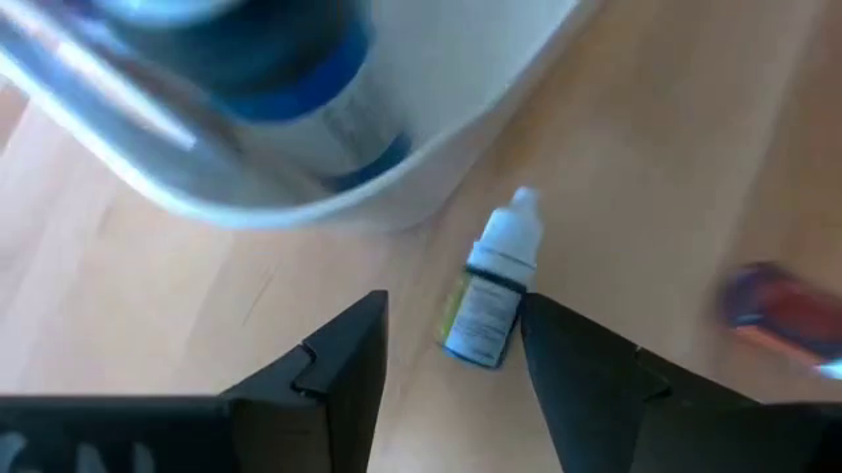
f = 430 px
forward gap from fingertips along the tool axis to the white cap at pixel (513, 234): 1.0 centimeters
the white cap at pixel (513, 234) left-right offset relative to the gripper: 1.4 centimeters to the right
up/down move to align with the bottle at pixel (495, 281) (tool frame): 0.8 centimeters up
